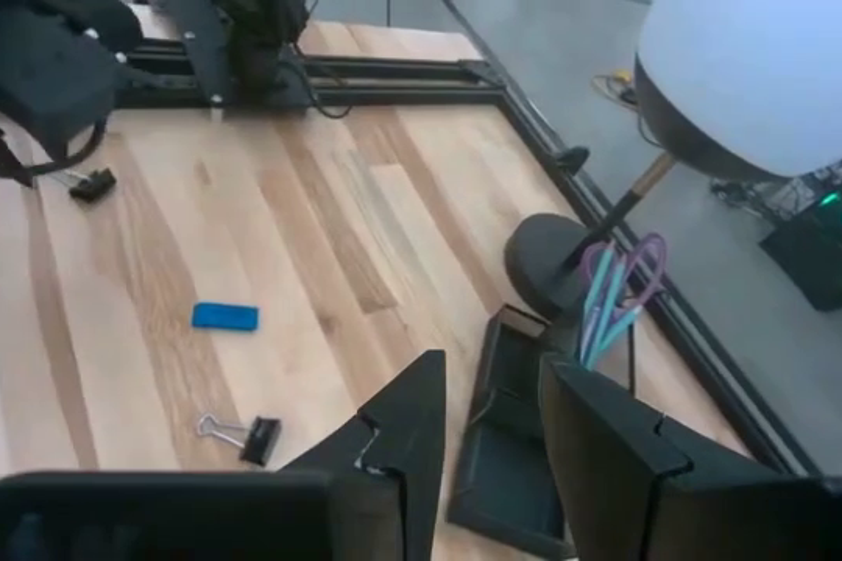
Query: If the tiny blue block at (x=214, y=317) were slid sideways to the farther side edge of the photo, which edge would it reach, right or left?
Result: right
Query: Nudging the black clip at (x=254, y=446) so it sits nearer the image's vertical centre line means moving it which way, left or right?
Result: right
